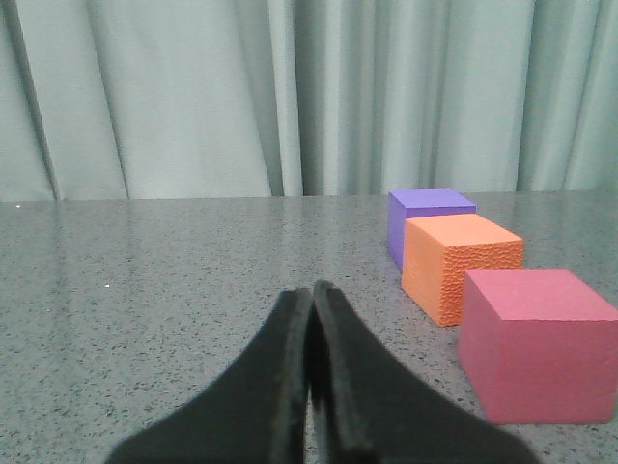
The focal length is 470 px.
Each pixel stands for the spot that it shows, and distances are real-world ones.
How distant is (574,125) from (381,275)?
429 mm

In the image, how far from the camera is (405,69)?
0.63 metres

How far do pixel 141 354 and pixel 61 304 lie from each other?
0.11m

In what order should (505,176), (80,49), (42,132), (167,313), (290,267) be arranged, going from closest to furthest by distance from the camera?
(167,313)
(290,267)
(80,49)
(42,132)
(505,176)

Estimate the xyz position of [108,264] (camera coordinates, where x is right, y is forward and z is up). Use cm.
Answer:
(-18.6, 44.1, -5.0)

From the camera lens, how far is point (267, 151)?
2.186 ft

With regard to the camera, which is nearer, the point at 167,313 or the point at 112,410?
the point at 112,410

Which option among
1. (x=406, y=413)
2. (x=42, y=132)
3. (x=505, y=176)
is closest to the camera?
(x=406, y=413)

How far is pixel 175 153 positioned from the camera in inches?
25.48

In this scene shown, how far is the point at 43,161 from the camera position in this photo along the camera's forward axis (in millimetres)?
643

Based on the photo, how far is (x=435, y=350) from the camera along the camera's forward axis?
0.30 metres

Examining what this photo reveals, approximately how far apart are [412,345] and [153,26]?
50.4 cm

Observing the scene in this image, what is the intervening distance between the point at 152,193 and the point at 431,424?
0.65m

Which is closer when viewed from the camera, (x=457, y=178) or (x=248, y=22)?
(x=248, y=22)

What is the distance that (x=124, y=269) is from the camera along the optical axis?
42.8 centimetres

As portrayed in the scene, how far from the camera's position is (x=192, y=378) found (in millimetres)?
276

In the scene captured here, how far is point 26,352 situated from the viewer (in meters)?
0.30

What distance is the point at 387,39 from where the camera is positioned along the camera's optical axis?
633mm

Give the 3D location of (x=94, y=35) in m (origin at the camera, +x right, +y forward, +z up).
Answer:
(-0.271, 0.600, 0.220)

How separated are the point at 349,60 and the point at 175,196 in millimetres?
302

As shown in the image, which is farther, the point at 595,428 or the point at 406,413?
the point at 595,428

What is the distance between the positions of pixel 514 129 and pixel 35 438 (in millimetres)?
635

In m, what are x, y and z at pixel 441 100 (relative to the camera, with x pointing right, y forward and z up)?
(0.187, 0.672, 0.156)
